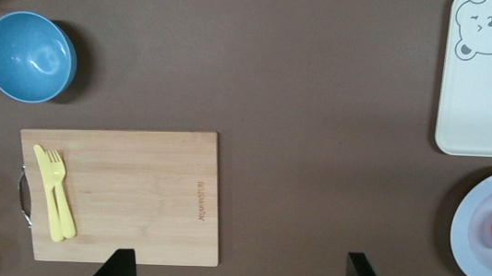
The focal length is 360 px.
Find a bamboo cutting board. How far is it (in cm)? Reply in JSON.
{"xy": [141, 188], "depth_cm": 60.8}
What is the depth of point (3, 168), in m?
0.62
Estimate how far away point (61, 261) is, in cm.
64.6
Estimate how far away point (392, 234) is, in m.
0.63
